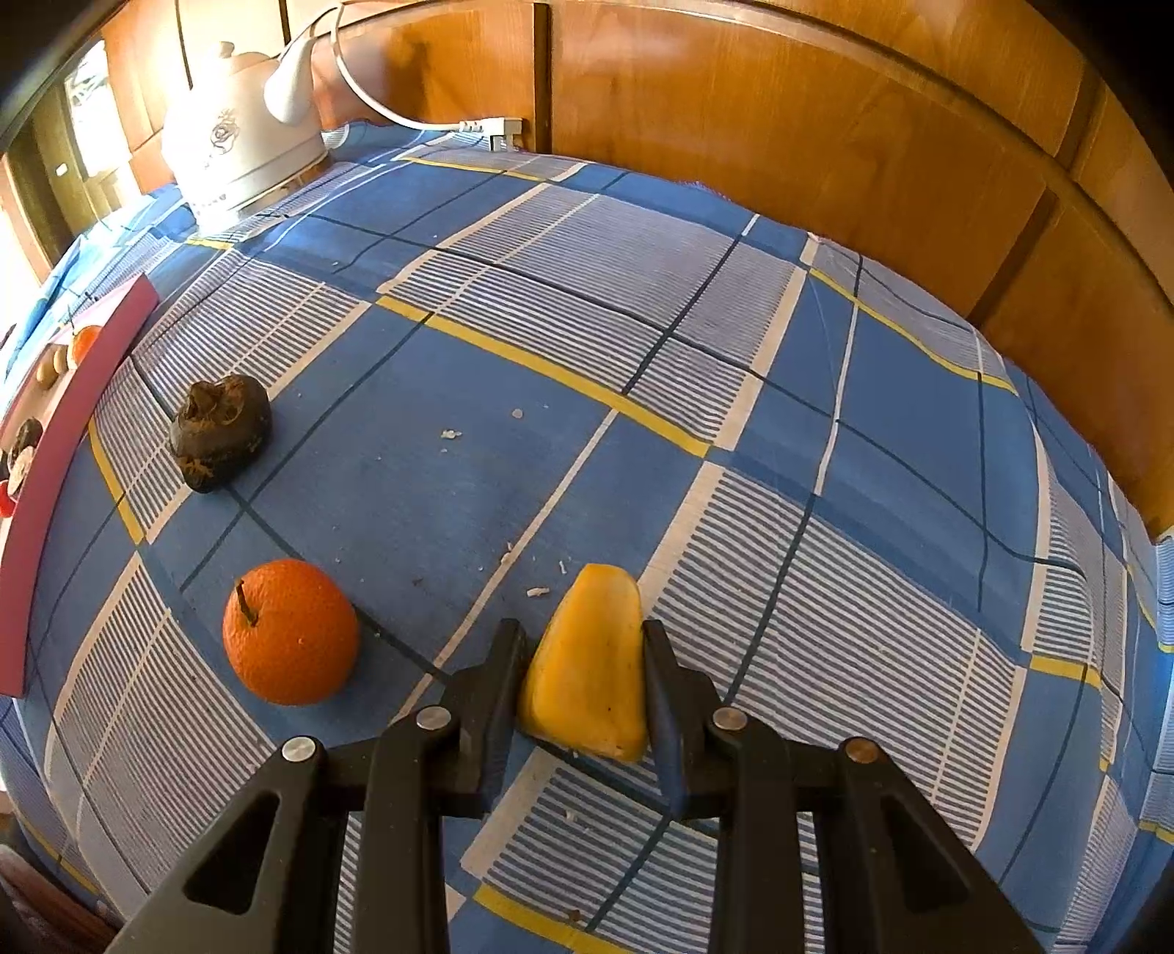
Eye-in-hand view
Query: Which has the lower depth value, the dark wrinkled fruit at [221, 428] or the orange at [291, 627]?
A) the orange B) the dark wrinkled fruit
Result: A
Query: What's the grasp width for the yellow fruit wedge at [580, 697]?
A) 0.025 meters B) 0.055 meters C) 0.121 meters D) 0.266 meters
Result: A
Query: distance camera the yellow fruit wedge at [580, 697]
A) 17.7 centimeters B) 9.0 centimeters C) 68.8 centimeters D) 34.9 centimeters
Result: B
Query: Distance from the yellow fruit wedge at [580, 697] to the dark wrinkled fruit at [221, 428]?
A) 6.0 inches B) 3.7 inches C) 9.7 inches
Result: A
